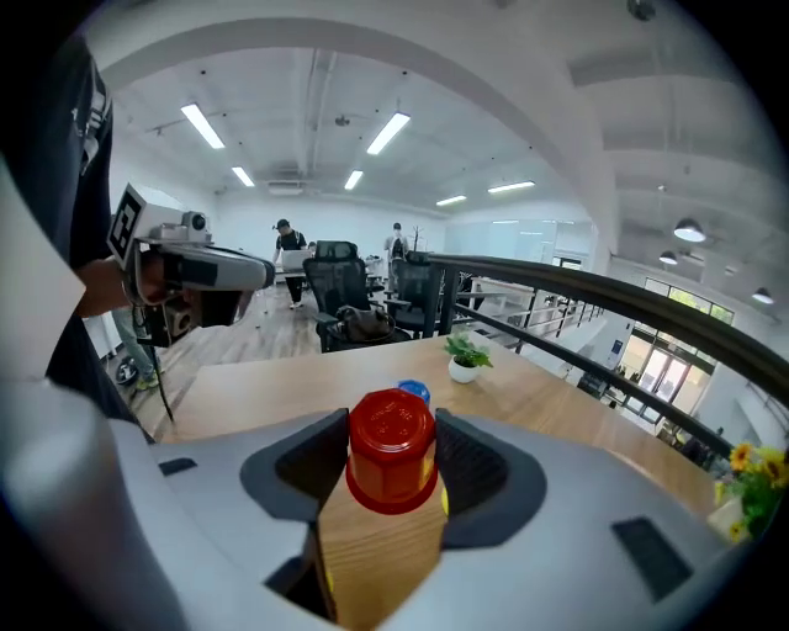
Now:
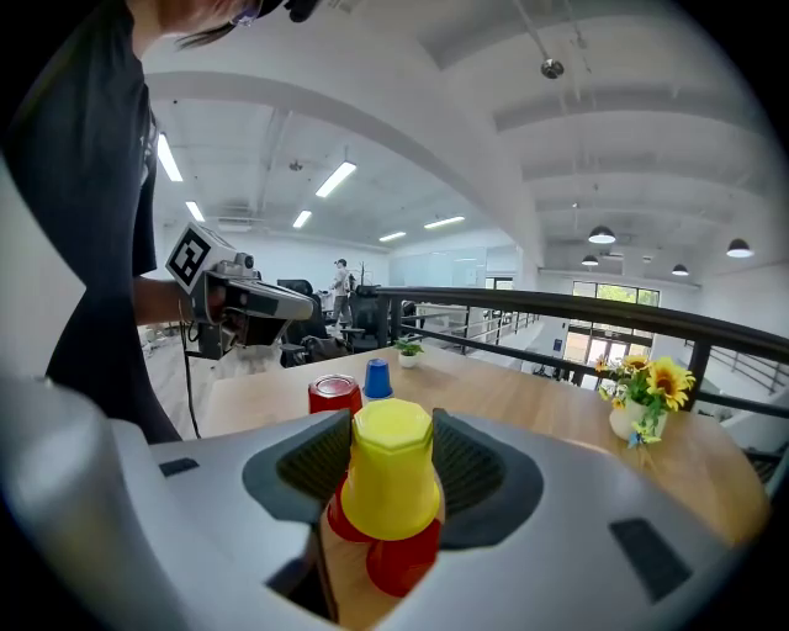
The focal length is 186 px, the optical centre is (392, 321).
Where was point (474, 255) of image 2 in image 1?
[542, 229]
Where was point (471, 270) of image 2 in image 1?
[537, 246]
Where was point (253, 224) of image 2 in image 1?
[304, 187]
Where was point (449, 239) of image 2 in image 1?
[515, 208]
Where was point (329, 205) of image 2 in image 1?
[383, 165]
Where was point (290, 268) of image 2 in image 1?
[340, 232]
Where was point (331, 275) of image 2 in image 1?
[383, 239]
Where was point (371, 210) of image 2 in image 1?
[428, 170]
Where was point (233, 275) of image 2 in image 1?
moved
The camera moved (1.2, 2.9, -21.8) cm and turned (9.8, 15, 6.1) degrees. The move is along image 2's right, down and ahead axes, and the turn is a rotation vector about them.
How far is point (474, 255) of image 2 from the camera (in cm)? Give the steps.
In image 1: (542, 229)
Lens distortion: too large to triangulate
Depth ≈ 500.5 cm
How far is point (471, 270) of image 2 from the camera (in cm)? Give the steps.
In image 1: (537, 246)
Lens distortion: too large to triangulate
Depth ≈ 508.1 cm
